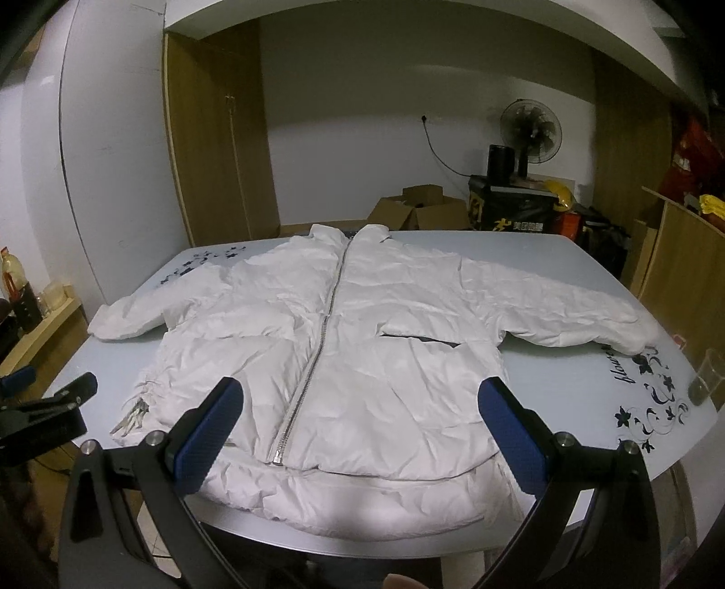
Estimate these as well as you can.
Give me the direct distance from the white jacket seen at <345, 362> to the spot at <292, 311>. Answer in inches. 5.6
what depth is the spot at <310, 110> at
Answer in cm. 161.9
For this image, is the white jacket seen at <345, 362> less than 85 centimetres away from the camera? yes
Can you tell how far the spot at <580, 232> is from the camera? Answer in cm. 153.4
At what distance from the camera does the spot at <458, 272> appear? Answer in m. 0.526
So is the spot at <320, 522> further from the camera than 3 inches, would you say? yes
